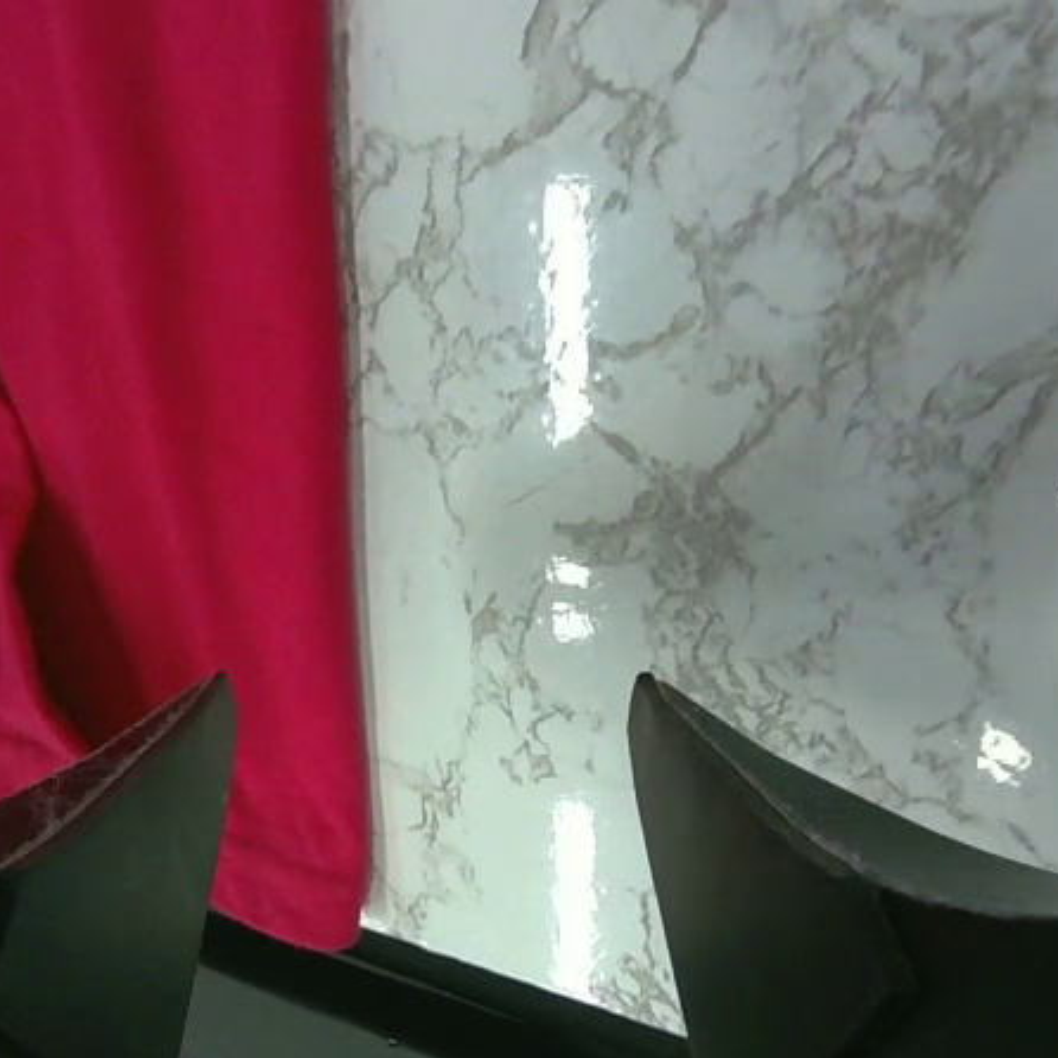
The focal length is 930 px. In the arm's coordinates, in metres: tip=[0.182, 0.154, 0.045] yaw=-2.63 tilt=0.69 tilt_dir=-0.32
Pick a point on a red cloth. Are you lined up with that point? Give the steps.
Red cloth: pixel (32, 226)
Where the gripper would land if lowered vertically: (521, 618)
Error right in the image ≈ -0.111 m
Error up in the image ≈ 0.070 m
Image right, in the arm's axes = (cos(yaw), sin(yaw)) = (cos(-2.63), sin(-2.63)) = (-0.872, -0.490)
Image up, in the arm's axes = (-sin(yaw), cos(yaw)) = (0.490, -0.872)
Move = error right · image right + error up · image up = -0.111 · (-0.872, -0.490) + 0.070 · (0.490, -0.872) = (0.131, -0.007) m
New position = tip + move = (0.182, 0.154) + (0.131, -0.007) = (0.313, 0.147) m
Distance to move = √(0.131² + (-0.007)²) = 0.131 m
Lined up (within 0.02 m)? 0.131 ≥ 0.02, so no
